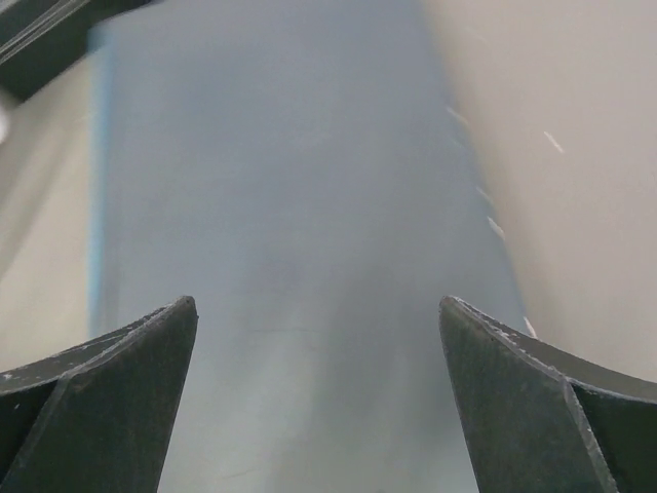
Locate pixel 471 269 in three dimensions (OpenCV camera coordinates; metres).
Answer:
(0.085, 0.012, 0.238)

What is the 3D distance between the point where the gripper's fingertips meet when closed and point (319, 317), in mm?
103

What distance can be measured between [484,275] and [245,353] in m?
0.153

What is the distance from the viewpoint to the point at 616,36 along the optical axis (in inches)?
11.92

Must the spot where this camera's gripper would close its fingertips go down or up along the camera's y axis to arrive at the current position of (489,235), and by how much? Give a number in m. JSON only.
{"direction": "up", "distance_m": 0.029}

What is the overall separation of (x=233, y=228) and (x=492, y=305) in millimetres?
176

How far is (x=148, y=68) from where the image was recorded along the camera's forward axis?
354mm

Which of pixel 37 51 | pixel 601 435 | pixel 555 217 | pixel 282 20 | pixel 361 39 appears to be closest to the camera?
pixel 601 435

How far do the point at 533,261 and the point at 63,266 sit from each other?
1.277 ft

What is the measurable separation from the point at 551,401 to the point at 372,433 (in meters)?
0.165

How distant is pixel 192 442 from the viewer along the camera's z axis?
0.803 feet

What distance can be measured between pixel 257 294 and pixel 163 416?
149 mm

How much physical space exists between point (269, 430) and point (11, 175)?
395 mm

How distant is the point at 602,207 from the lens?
26.7cm

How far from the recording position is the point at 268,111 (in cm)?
30.8

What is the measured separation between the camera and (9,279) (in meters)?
0.373

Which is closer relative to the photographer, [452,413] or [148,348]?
[148,348]

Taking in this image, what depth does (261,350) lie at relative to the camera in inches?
9.93

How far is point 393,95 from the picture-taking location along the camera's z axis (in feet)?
0.939

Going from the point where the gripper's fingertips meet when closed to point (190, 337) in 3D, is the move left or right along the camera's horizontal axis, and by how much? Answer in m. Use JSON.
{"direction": "left", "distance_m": 0.044}

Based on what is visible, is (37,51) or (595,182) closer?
(595,182)

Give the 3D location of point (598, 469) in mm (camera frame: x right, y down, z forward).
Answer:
(44, 36, 65)

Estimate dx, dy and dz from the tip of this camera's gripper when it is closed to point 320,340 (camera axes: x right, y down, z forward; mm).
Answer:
(-1, 35, 97)

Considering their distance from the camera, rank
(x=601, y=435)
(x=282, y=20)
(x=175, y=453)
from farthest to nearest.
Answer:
1. (x=282, y=20)
2. (x=175, y=453)
3. (x=601, y=435)

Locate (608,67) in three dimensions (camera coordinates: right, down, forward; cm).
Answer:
(20.9, -13.6, 29.7)

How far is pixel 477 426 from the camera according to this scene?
11.3cm

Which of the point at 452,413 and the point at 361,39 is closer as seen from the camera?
the point at 452,413
